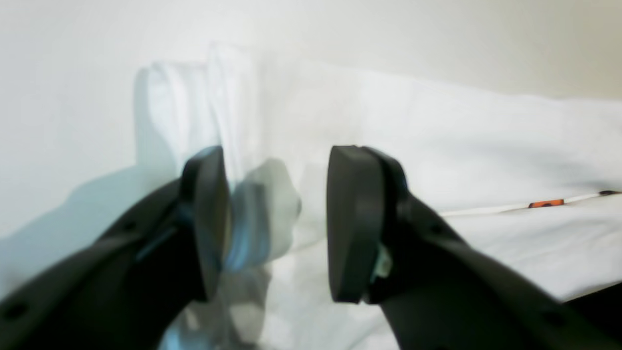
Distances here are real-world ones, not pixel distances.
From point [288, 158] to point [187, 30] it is 0.069 m.
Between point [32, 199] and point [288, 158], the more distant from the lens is point [288, 158].
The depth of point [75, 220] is 0.139 m.
